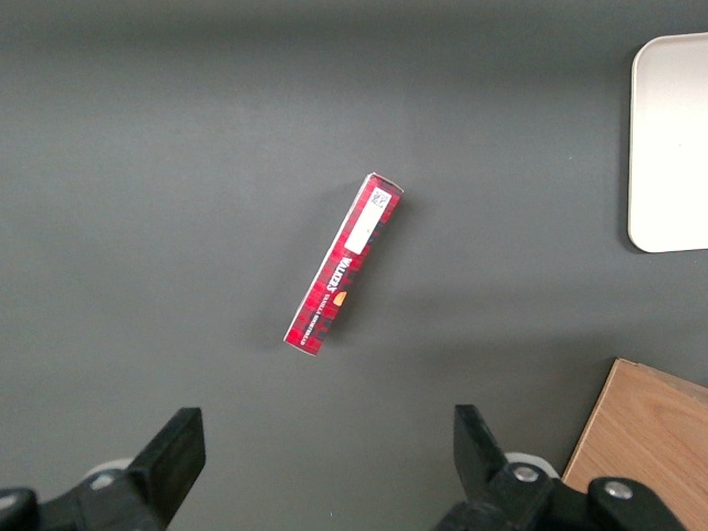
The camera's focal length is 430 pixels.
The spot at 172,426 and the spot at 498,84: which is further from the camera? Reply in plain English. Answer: Between the spot at 172,426 and the spot at 498,84, the one lying at greater depth is the spot at 498,84.
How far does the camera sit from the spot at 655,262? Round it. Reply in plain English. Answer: The scene depth at the spot at 655,262 is 57 centimetres.
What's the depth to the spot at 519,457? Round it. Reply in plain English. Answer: In camera coordinates, the spot at 519,457 has a depth of 58 centimetres.
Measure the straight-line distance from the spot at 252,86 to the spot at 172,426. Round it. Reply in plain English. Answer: Going straight from the spot at 252,86 to the spot at 172,426 covers 48 centimetres.
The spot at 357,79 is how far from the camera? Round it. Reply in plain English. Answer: The distance between the lens and the spot at 357,79 is 52 centimetres.
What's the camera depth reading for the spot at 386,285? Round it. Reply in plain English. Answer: The spot at 386,285 appears at a camera distance of 56 centimetres.
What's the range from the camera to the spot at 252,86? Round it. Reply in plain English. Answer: From the viewpoint of this photo, the spot at 252,86 is 52 centimetres away.
